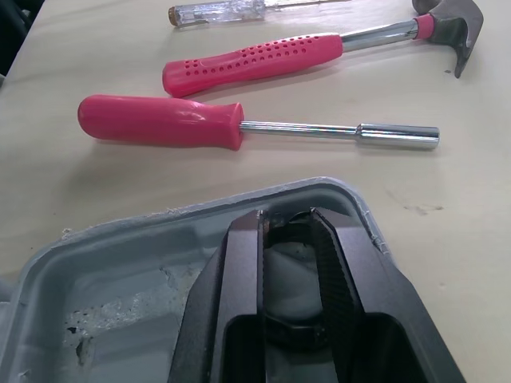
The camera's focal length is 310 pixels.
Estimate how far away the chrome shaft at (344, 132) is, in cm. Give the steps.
Actual span ≈ 9.5 cm
Endpoints: (239, 126), (439, 138)
Span in the image = sqrt((439 - 239)^2 + (138 - 126)^2) = 200 px
Distance = focal length * actual span / span in the image = 310 * 9.5 / 200 = 14.7 cm
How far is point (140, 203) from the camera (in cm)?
15.4
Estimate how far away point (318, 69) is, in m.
0.199
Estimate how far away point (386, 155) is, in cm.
14.9
